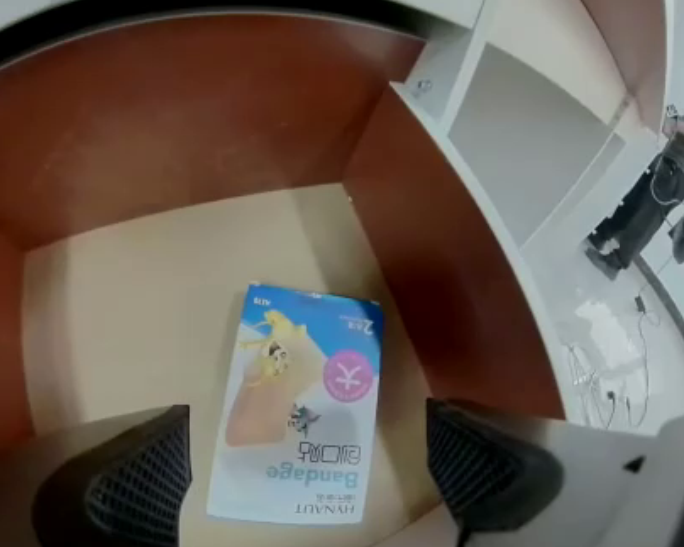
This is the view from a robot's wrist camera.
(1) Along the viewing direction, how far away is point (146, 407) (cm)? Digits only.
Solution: 11.5
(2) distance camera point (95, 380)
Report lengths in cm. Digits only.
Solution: 10.8
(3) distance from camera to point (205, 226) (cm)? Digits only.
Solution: 16.8
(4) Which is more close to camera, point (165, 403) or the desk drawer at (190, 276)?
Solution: point (165, 403)
